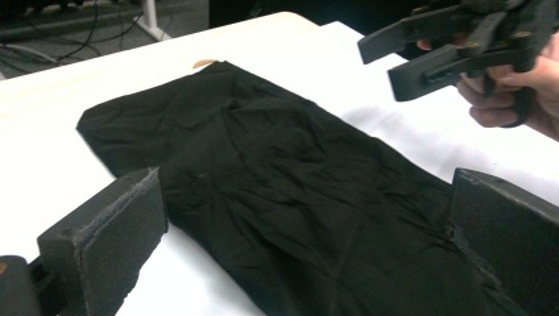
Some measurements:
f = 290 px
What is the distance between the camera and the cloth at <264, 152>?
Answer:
Estimated at 9.0 inches.
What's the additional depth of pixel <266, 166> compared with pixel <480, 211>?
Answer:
My estimate is 5.6 inches.
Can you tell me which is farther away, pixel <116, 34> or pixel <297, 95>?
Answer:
I'd go with pixel <116, 34>.
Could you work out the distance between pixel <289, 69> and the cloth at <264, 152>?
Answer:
~6.4 inches
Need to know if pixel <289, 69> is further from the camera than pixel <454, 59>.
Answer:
yes
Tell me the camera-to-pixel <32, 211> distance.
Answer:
Looks like 7.0 inches.
